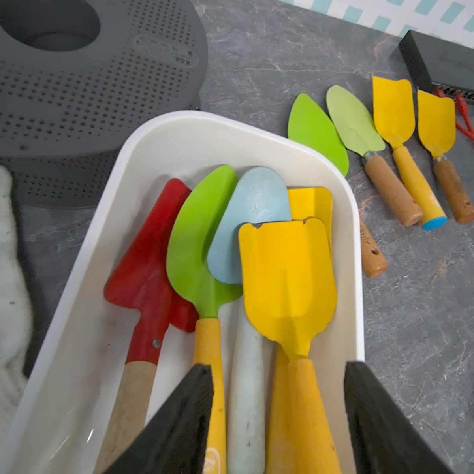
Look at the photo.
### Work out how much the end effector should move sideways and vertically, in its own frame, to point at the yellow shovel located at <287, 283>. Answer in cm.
The in-plane displacement from the gripper axis to the yellow shovel located at <287, 283> amounts to 0.9 cm right and 3.1 cm down.

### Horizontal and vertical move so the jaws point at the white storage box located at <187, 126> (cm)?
Move the gripper 5.8 cm left and 6.5 cm up.

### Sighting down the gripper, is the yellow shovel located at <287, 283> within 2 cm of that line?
Nope

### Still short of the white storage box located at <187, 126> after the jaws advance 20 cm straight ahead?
Nope

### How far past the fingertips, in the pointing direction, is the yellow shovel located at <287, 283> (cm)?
9.2 cm along the approach axis.

